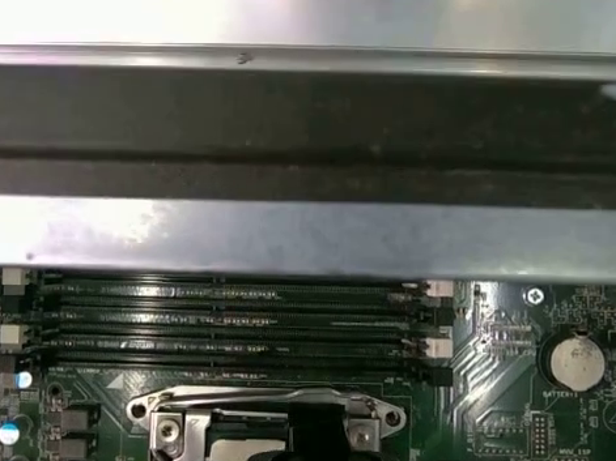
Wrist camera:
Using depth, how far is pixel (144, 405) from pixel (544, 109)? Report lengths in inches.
approximately 7.1 in

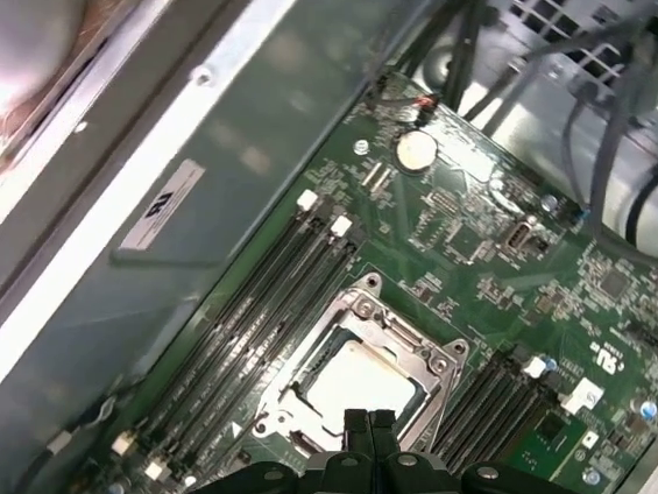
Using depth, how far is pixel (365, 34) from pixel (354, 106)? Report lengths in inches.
approximately 2.2 in

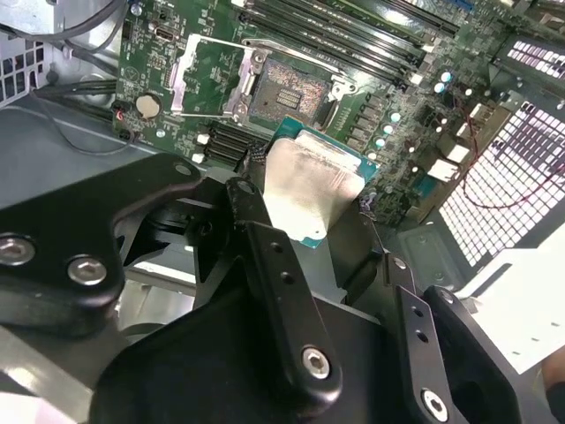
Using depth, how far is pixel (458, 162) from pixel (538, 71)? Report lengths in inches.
approximately 3.5 in

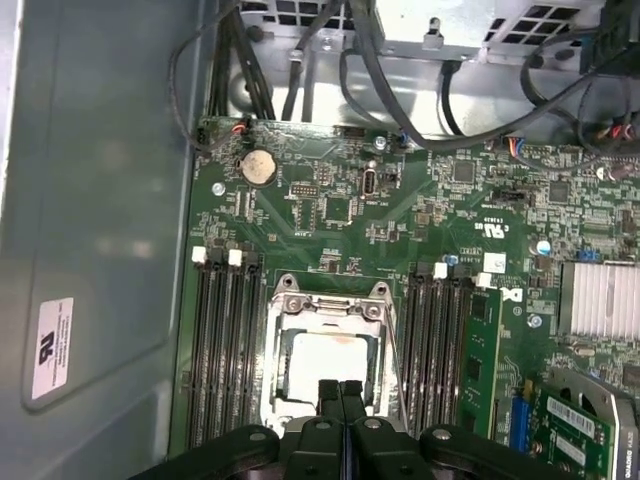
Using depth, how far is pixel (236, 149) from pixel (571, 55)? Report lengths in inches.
approximately 8.7 in

